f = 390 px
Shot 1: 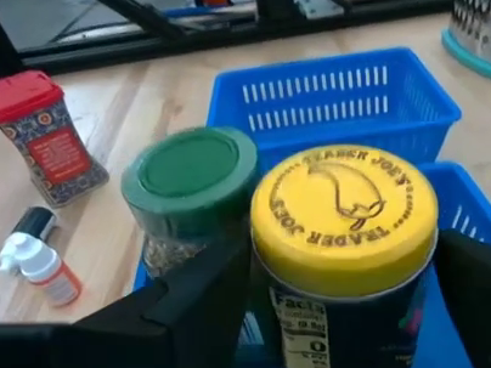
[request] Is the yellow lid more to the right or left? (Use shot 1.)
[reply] Right
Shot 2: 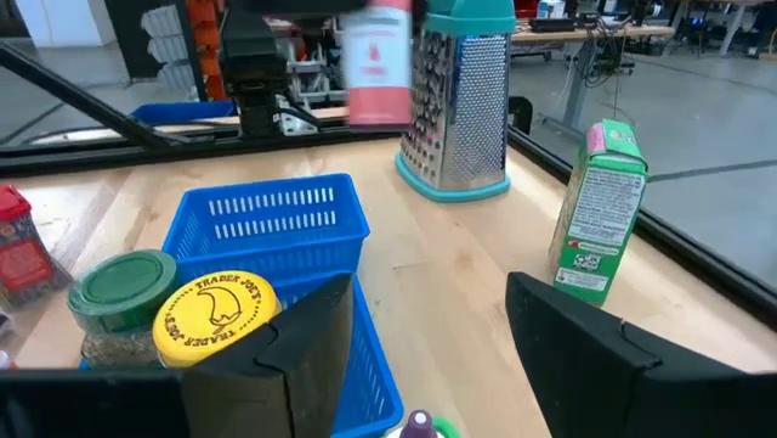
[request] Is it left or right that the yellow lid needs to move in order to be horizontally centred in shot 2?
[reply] Right
